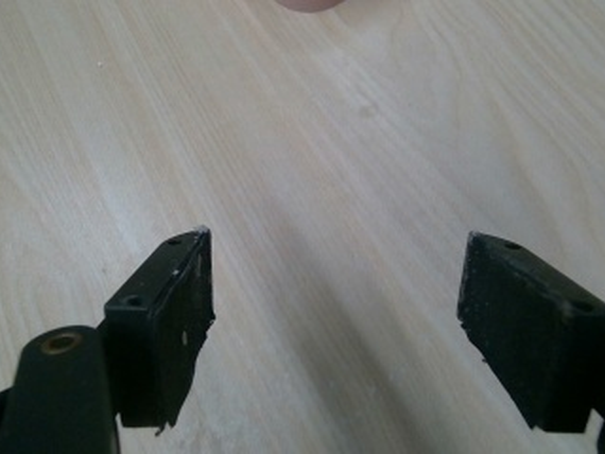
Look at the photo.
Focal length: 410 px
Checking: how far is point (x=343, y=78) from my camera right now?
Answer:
I'd say 17.0 centimetres.
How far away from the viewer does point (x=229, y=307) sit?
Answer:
It's about 14.9 centimetres away.
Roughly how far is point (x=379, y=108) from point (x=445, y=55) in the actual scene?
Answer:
approx 3.7 centimetres
